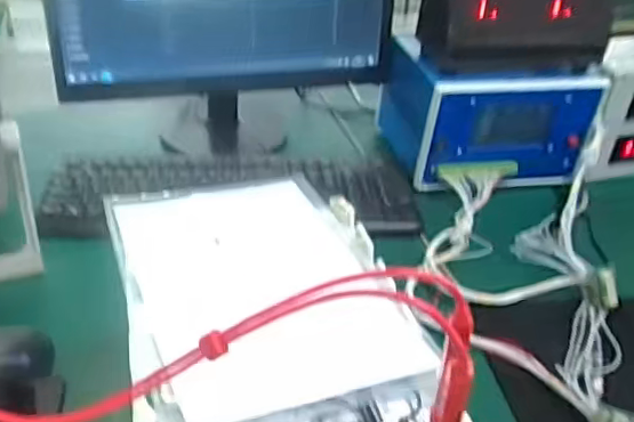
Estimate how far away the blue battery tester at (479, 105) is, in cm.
80.8
